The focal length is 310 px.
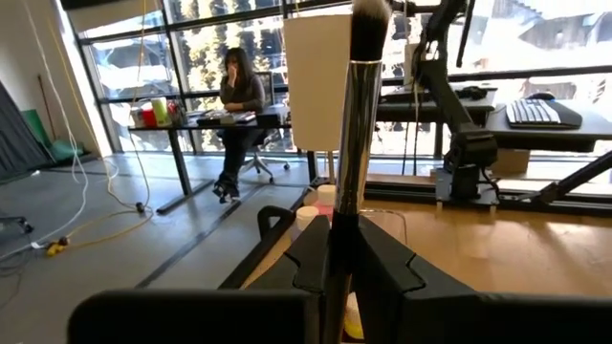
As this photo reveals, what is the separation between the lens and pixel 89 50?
13.508 feet

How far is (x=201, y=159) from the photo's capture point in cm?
404.3

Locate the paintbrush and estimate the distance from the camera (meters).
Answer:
(356, 143), 0.082 meters

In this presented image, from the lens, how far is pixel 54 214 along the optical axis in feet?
9.332

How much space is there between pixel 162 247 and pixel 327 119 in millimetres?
2010

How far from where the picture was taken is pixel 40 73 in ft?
13.032

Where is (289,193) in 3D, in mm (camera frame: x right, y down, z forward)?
(-183, 171, 2869)

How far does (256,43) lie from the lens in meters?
3.432

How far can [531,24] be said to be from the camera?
8.707 ft

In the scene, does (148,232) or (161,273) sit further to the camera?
(148,232)

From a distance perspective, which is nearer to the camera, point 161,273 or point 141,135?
point 161,273

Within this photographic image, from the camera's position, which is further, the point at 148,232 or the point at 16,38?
the point at 16,38

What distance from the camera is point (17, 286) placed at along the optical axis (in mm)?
1917

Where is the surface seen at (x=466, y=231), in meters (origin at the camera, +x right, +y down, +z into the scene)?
(0.305, 0.110, 0.599)

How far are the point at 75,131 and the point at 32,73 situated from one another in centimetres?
83.4

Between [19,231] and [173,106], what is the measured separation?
5.653ft

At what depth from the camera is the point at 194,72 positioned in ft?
12.406

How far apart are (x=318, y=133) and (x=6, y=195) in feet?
14.337
